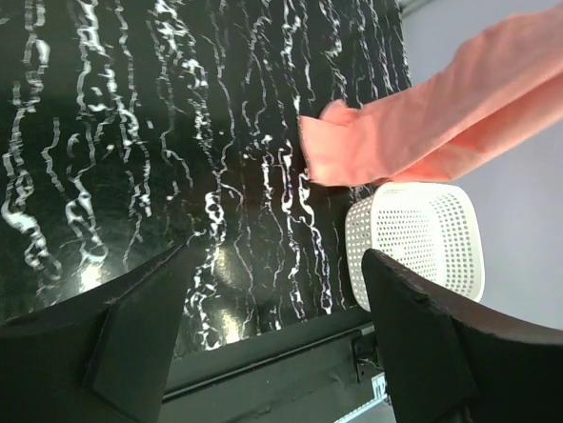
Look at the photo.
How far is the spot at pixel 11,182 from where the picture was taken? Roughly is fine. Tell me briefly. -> 366 mm from the camera.
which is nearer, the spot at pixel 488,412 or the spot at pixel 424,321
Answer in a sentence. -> That's the spot at pixel 488,412.
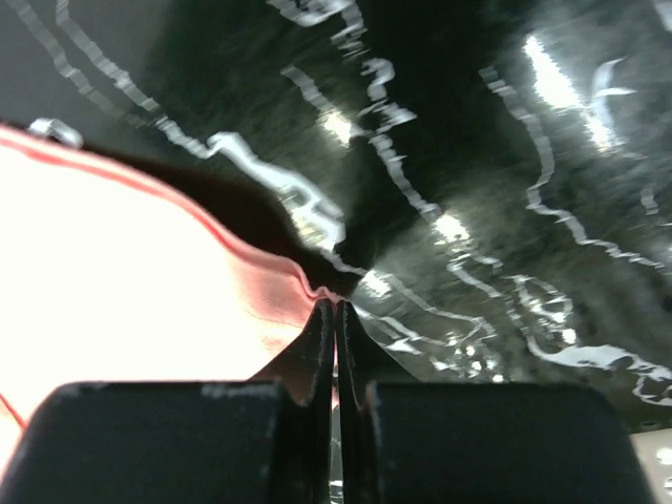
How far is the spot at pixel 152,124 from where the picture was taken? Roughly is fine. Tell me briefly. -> 125 mm from the camera.
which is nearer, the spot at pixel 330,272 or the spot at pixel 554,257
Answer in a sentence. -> That's the spot at pixel 554,257.
